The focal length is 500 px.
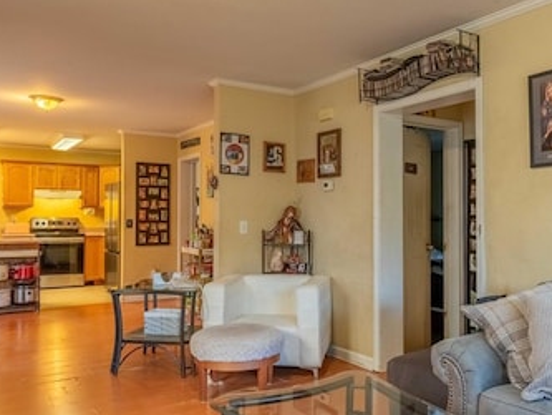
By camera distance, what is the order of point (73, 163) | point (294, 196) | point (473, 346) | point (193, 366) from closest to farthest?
1. point (473, 346)
2. point (193, 366)
3. point (294, 196)
4. point (73, 163)

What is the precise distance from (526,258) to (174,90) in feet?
11.7

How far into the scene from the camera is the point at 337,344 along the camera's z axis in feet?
14.2

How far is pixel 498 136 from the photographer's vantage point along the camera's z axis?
304 cm

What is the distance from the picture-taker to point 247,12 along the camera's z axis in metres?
3.14

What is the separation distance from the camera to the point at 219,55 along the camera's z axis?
395 cm

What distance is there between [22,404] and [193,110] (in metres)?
3.67

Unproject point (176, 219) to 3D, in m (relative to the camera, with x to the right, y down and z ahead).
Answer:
(-1.47, 0.20, 7.62)

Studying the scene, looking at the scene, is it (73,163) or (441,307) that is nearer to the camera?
(441,307)

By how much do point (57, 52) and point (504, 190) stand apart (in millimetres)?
3355

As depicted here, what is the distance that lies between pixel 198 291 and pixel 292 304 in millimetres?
776

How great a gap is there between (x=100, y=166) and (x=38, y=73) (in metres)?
4.88

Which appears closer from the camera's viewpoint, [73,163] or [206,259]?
[206,259]

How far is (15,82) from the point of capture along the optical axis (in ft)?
15.9

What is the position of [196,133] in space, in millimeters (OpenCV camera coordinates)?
(-1092, -1011, 7190)

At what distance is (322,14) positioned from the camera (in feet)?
10.3

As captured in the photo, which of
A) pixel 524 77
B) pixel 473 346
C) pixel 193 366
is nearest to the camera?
pixel 473 346

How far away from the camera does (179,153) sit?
7685 millimetres

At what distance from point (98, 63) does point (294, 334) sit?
2676mm

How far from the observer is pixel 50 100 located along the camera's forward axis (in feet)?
17.2

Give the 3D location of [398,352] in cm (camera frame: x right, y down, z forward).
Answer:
(101, 120, 401)

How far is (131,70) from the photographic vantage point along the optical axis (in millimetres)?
4404

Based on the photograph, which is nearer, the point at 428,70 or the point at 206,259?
the point at 428,70
